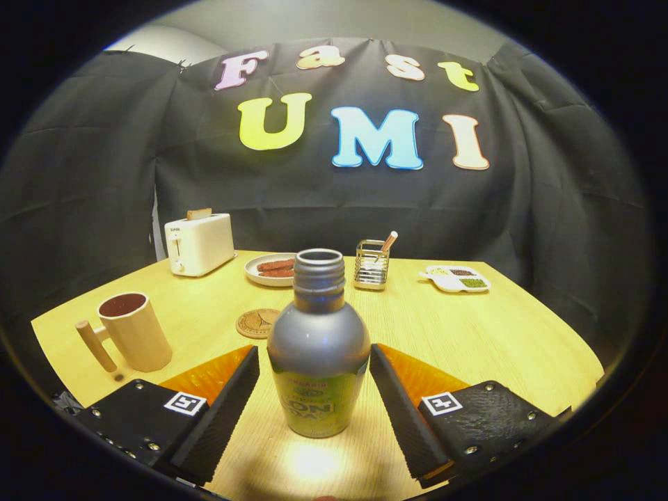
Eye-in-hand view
Q: What's farther from the viewpoint: the cup at column 133, row 331 or the upright bottle at column 319, row 348?
A: Looks like the cup.
Q: What's farther from the viewpoint: the point at column 382, row 340 or the point at column 431, row 154?
A: Looks like the point at column 431, row 154.
Q: What's farther from the viewpoint: the point at column 250, row 289 or the point at column 387, row 107?
A: Looks like the point at column 387, row 107.
Q: What's farther from the viewpoint: the point at column 277, row 362 or the point at column 423, row 349?
A: Looks like the point at column 423, row 349.
Q: Quick one: depth of the point at column 245, row 339?
A: Its depth is about 28.5 centimeters.
Q: What's the distance between the cup at column 133, row 331 and the point at column 423, row 349?
A: Around 36.6 centimeters.
